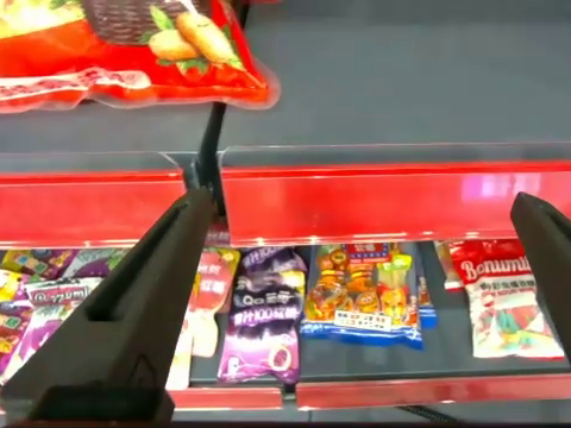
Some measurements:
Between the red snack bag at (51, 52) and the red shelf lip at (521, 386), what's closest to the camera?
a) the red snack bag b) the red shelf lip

a) the red snack bag

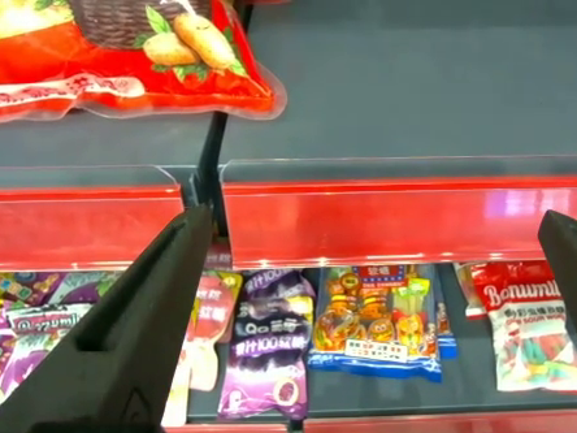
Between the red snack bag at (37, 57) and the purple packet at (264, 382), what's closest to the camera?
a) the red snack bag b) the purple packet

a) the red snack bag

